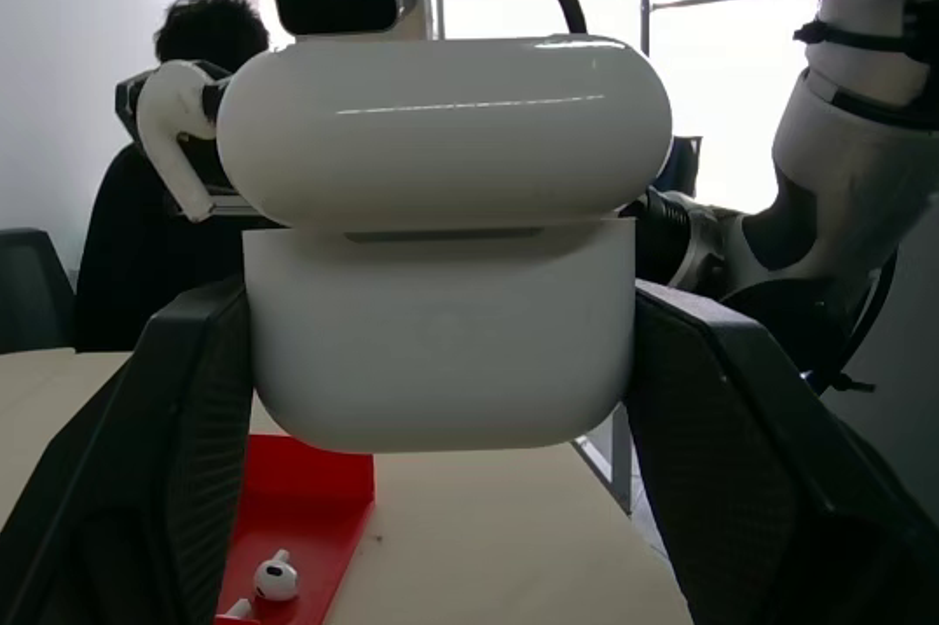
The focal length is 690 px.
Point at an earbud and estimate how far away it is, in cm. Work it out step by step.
Position in the image: (276, 580)
Edges: (276, 554), (276, 601)
Size in the image = 601 - 554 = 47 px
True size ≈ 2.0 cm
Depth = focal length * true size / size in the image = 690 * 2.0 / 47 = 29.4 cm
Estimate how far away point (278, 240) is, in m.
0.087
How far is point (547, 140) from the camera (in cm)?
7.4
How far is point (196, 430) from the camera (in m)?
0.068
